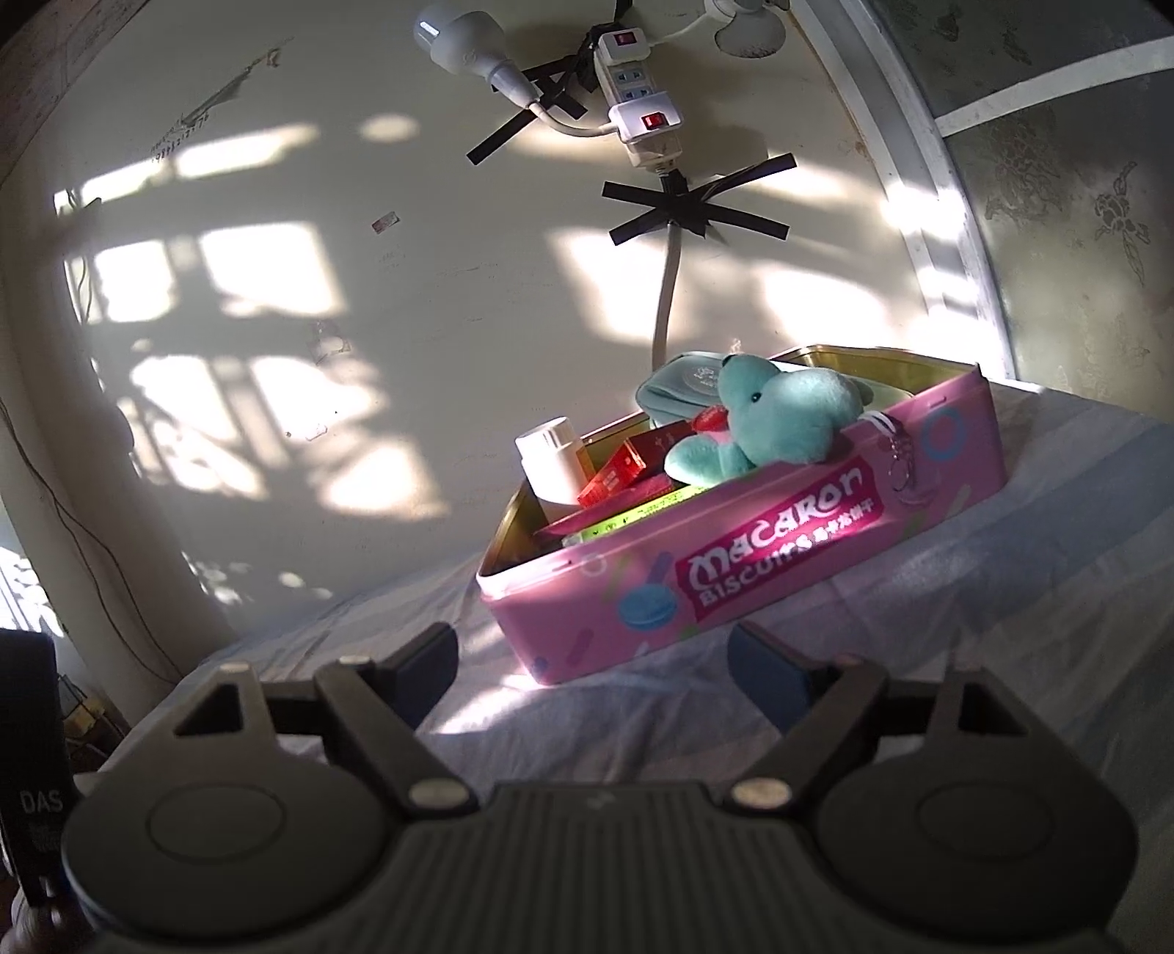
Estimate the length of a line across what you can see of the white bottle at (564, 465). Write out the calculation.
Actual span ≈ 5.0 cm
Edge pixels: (528, 481), (588, 456)
Span in pixels = sqrt((588 - 528)^2 + (481 - 456)^2) = 65 px
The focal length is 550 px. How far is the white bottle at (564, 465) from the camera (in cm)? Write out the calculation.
Depth = focal length * actual span / span in pixels = 550 * 5.0 / 65 = 42.3 cm
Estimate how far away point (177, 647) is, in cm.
70.6
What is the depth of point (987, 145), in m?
0.345
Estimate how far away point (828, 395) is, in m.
0.241
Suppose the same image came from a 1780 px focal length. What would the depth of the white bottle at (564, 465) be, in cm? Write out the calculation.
Depth = focal length * actual span / span in pixels = 1780 * 5.0 / 65 = 136.9 cm
